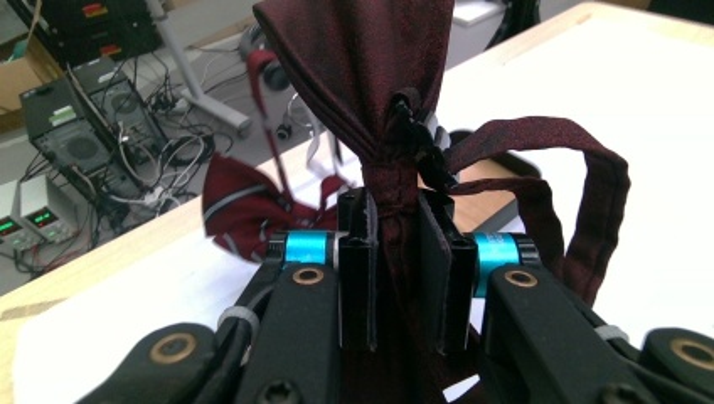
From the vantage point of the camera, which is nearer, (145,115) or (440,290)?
(440,290)

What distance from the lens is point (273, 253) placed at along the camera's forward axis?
0.272 feet

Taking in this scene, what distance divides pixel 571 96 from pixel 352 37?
440 millimetres

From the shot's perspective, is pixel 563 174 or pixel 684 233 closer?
pixel 684 233

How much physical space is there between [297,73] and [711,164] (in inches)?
16.65

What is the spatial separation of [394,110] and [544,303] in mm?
48

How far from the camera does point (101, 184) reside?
49.94 inches

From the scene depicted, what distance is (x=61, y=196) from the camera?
1329 mm

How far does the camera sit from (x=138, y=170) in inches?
56.68

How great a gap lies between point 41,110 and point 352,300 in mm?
1569

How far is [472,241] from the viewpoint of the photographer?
78 mm

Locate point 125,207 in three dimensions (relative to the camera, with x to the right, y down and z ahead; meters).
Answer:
(-0.833, 0.022, 1.305)

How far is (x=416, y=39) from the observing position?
83 mm

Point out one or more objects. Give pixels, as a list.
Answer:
- bow tie (371, 76)

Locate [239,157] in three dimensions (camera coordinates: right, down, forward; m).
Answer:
(-0.478, -0.182, 1.490)

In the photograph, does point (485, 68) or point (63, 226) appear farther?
point (63, 226)

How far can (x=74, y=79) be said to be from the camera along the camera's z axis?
136.1 centimetres

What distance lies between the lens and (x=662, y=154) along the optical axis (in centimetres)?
34.9
